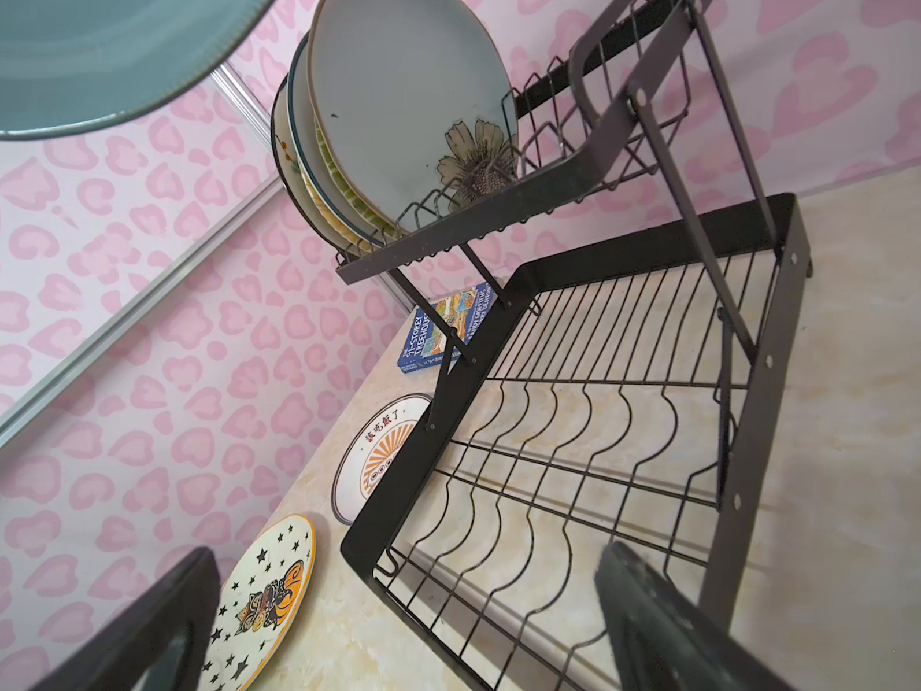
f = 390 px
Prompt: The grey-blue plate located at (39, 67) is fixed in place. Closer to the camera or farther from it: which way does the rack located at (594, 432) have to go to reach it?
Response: Closer.

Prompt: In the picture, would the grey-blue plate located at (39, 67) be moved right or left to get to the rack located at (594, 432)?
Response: Right.

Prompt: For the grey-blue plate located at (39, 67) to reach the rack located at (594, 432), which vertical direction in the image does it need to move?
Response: Down.

